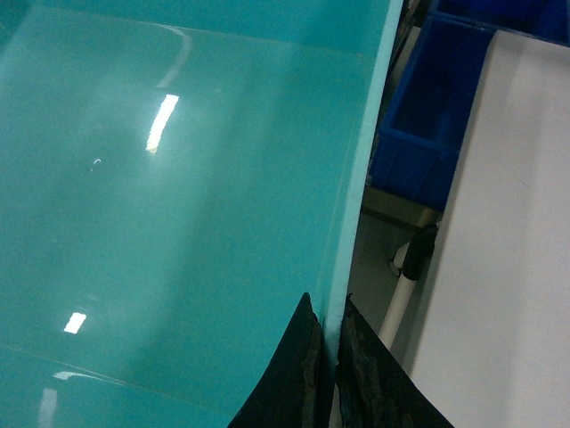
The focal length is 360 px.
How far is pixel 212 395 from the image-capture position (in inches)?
6.71

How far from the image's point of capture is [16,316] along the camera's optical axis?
0.191 metres

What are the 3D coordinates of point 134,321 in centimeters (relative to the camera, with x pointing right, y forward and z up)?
(-8.2, 18.7, -5.3)

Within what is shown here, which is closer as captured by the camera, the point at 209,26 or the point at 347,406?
the point at 347,406

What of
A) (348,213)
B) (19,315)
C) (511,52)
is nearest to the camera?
(348,213)

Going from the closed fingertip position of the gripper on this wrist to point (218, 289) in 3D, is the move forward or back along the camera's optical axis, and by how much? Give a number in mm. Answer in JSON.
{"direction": "forward", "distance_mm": 88}

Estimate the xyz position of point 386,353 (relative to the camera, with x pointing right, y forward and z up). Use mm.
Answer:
(20, 75, -28)

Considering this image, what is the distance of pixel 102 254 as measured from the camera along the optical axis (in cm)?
20.0

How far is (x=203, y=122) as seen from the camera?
22.0 cm

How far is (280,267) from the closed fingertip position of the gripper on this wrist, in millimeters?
90

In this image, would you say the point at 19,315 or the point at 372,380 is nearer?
the point at 372,380

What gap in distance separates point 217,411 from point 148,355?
45 mm

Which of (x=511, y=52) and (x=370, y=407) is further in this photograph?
(x=511, y=52)

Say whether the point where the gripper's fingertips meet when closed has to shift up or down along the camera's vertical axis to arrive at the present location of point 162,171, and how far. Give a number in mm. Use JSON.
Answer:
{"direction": "up", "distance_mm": 52}

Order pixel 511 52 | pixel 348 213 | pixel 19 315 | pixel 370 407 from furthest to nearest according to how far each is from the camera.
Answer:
pixel 511 52 > pixel 19 315 > pixel 348 213 > pixel 370 407

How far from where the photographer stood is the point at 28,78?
0.790ft

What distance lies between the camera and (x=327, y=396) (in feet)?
0.266

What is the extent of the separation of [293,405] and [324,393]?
0.069 feet

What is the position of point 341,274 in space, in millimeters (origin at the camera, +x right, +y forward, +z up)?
(13, 94, -14)

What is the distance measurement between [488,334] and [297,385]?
231 mm

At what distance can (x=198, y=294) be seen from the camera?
0.619 ft

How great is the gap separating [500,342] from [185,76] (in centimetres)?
27.7

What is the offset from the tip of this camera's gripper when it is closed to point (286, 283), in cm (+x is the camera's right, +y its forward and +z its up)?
(-1.2, 8.5, -0.9)

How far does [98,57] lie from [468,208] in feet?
0.969

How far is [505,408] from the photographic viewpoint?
23.0 cm

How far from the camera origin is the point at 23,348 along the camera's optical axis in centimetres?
18.5
